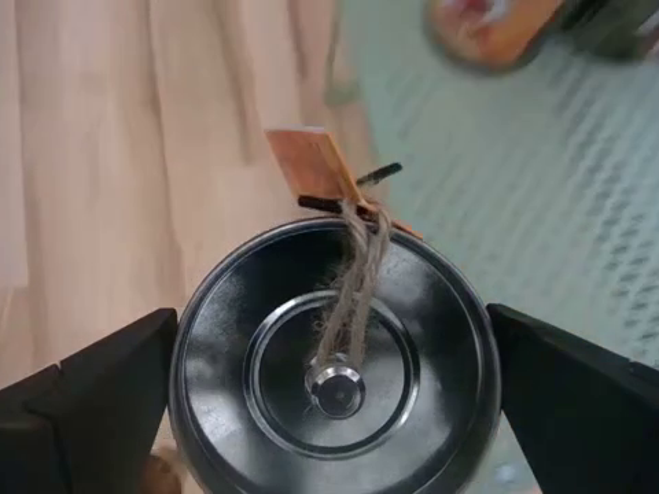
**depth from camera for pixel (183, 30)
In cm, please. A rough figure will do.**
44cm

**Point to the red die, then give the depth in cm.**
not in this picture

